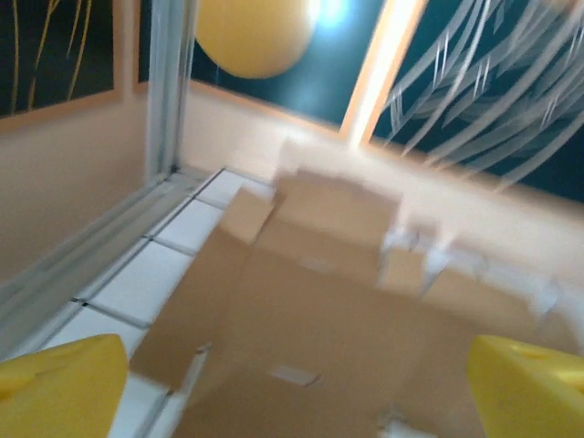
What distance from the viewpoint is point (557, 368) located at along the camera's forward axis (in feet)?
0.234

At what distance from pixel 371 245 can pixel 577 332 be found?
27.9cm

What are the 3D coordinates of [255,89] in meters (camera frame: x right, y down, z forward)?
(-0.046, -0.174, 0.479)

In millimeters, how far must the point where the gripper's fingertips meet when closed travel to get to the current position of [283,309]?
260

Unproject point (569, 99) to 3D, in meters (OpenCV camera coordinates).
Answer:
(0.312, -0.135, 0.399)

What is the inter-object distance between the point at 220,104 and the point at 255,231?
0.657 ft

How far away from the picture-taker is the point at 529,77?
0.398m

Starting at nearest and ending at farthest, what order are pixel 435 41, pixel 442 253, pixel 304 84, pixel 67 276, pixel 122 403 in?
pixel 122 403 < pixel 67 276 < pixel 435 41 < pixel 304 84 < pixel 442 253

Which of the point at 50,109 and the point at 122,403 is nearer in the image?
the point at 122,403

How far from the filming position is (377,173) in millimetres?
495

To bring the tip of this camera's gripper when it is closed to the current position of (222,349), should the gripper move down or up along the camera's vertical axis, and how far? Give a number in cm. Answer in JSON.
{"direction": "down", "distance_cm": 7.1}

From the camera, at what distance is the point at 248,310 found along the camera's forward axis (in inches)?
13.23

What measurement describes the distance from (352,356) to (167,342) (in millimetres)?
161

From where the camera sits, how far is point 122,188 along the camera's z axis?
0.480 m

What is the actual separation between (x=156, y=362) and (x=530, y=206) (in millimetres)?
474

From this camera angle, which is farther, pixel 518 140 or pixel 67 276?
pixel 518 140

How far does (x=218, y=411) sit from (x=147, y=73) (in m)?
0.395

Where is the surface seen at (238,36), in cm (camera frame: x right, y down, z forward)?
(-6.5, -23.3, 45.2)

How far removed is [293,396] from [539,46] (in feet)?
1.409

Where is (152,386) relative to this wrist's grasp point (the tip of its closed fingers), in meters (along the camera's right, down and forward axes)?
(-0.100, 0.084, 0.162)

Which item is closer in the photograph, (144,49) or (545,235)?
(144,49)

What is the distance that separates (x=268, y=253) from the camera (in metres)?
0.409

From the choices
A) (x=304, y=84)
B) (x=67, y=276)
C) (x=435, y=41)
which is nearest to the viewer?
(x=67, y=276)

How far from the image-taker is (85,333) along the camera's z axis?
27.5 centimetres

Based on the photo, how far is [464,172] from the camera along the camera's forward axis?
1.528ft

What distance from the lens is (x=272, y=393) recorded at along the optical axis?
276 mm

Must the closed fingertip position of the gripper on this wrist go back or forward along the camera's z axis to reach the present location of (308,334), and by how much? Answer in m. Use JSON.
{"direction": "forward", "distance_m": 0.238}
